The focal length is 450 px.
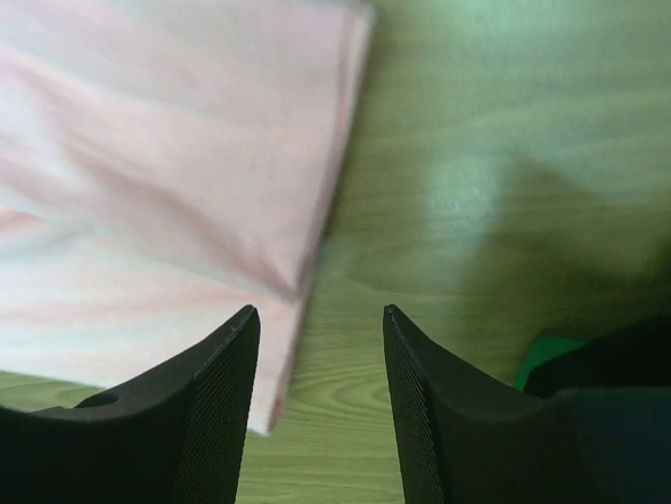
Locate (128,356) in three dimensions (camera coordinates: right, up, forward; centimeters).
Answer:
(-10.4, -5.2, 22.2)

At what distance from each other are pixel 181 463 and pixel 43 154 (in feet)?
0.516

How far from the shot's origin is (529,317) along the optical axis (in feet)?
0.630

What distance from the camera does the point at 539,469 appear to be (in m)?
0.041

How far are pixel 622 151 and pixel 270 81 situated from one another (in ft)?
0.425

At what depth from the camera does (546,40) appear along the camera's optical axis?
0.483 feet

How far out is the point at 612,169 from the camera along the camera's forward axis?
0.534 feet

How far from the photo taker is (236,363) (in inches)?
4.60

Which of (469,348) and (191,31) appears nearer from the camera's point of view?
(191,31)

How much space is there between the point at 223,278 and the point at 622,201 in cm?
16.4

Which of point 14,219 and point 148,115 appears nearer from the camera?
point 148,115

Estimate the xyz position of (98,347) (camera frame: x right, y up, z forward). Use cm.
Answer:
(-11.7, -4.7, 22.0)

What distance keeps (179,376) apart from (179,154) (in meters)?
0.112

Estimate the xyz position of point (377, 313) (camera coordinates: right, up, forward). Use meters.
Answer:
(0.019, -0.027, 0.199)

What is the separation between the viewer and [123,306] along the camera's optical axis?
20.8 centimetres

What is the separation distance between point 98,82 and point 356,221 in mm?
111

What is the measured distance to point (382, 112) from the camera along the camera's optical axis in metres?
0.162

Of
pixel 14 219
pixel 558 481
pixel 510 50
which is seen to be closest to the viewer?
pixel 558 481

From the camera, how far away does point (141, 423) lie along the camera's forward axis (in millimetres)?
62

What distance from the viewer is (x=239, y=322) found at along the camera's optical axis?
0.420 feet

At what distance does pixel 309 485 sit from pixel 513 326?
148 millimetres

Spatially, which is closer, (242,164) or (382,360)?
(242,164)

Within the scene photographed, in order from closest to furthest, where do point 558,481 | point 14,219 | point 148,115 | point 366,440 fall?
point 558,481 → point 148,115 → point 14,219 → point 366,440
